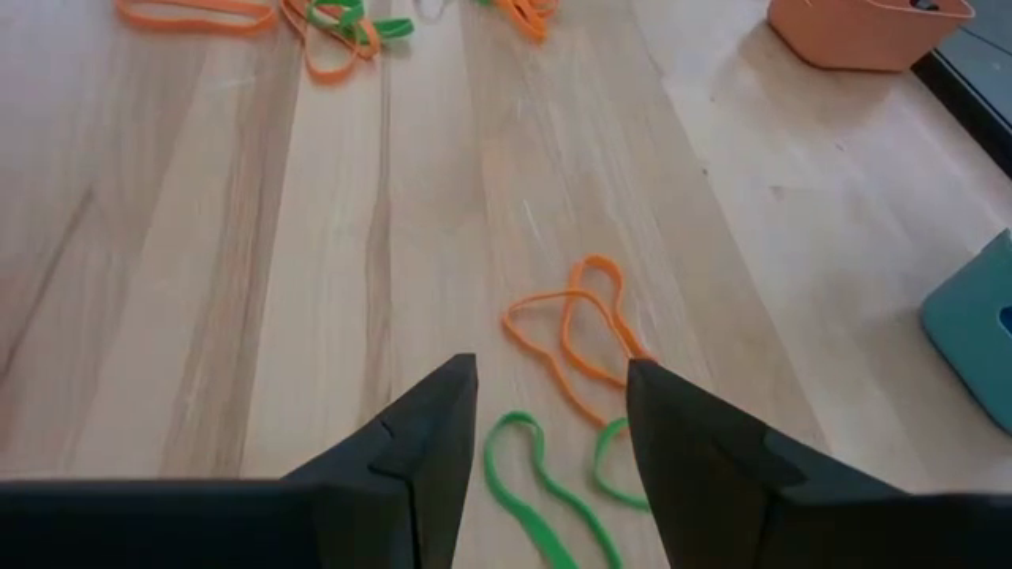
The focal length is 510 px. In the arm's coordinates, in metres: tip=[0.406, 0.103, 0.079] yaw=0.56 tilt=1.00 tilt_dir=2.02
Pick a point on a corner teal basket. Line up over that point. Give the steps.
Corner teal basket: at (968, 308)
Spot straight below the gripper: (496, 484)
Error right in the picture: about 0.233 m
Error up in the picture: about 0.091 m
Picture right, in the arm's axes = (cos(yaw), sin(yaw)) = (cos(0.56), sin(0.56)) = (0.847, 0.531)
Picture up, in the arm's axes = (-sin(yaw), cos(yaw)) = (-0.531, 0.847)
Move = error right * picture right + error up * picture up = 0.233 * (0.847, 0.531) + 0.091 * (-0.531, 0.847) = (0.149, 0.201) m
Target = tip + move = (0.406, 0.103) + (0.149, 0.201) = (0.555, 0.304) m
Distance to move = sqrt(0.149^2 + 0.201^2) = 0.250 m
Lined up before the move (within 0.02 m)? 0.250 >= 0.02, so no
